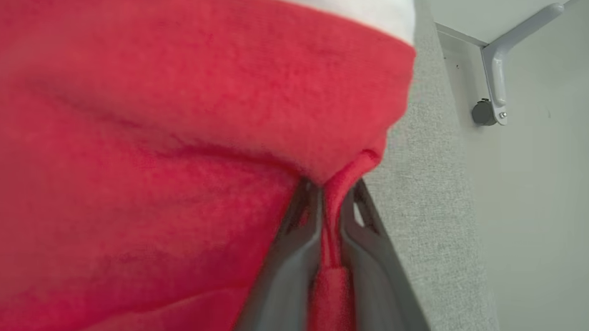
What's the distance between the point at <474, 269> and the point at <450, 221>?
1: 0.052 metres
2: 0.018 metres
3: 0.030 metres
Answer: 3
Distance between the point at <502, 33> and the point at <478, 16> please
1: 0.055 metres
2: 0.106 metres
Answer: 2
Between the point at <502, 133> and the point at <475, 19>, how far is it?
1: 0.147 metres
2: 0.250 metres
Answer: 2
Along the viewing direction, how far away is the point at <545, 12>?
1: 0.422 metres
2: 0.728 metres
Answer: 2
